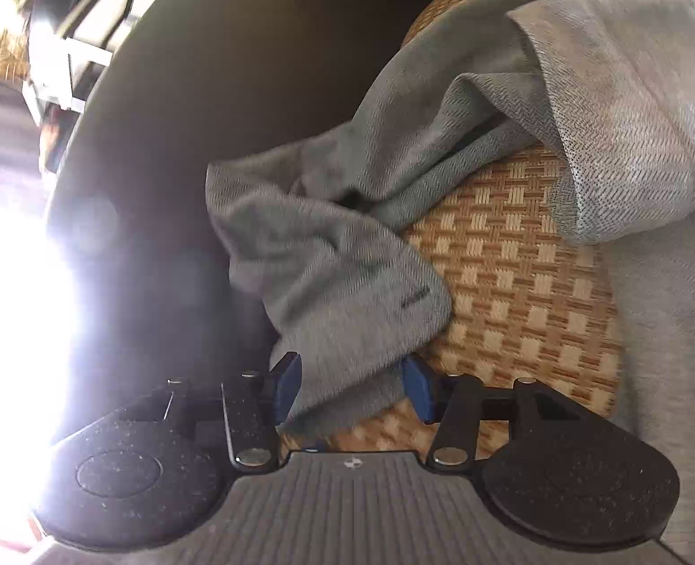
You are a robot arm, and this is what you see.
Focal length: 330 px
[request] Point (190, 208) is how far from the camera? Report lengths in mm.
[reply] 226 millimetres.
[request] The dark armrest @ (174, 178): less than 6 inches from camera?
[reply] No.
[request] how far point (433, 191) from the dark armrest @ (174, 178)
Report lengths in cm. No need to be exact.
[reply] 18 centimetres.
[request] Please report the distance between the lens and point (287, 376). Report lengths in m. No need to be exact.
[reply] 0.11 metres.
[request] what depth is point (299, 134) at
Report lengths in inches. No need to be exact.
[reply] 10 inches.
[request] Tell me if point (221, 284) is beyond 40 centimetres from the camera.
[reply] No.
